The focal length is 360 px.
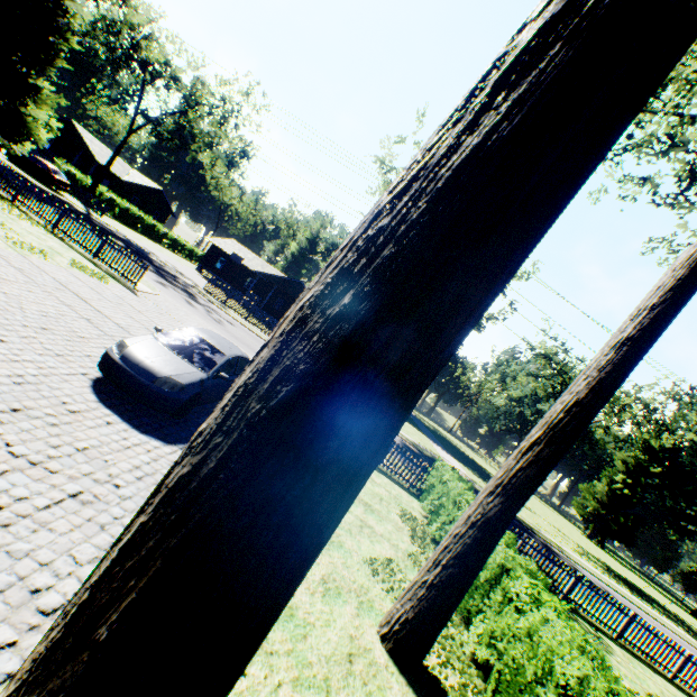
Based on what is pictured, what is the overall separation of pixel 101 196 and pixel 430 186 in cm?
5014

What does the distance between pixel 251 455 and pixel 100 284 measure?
612 inches

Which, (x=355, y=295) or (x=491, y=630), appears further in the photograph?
(x=491, y=630)

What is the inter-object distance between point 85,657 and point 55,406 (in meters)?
5.72

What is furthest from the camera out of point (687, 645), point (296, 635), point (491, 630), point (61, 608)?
point (687, 645)

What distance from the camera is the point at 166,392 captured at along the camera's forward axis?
714 cm

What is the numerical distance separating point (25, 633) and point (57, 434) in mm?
2959

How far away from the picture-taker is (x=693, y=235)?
7.12 metres

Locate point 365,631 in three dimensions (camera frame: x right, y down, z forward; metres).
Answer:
(0.27, 4.40, 5.53)

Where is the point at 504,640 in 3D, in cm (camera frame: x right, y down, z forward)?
(266, 497, 605)

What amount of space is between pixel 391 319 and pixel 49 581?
4.32m

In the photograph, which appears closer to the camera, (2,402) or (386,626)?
(2,402)

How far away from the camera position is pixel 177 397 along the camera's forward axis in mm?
7333

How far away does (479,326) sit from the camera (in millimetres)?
33631

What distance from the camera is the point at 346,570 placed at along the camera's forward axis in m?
6.70

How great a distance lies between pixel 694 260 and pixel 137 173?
208ft

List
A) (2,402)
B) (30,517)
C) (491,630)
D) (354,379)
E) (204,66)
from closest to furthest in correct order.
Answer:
1. (354,379)
2. (30,517)
3. (2,402)
4. (491,630)
5. (204,66)

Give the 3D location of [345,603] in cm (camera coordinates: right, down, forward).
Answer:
(-5, 418, 583)

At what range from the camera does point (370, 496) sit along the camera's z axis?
37.0ft

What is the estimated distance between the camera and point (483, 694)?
19.5 feet

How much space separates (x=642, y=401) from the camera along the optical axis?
1517 inches

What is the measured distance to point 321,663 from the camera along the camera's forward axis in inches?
177

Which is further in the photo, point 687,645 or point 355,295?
point 687,645
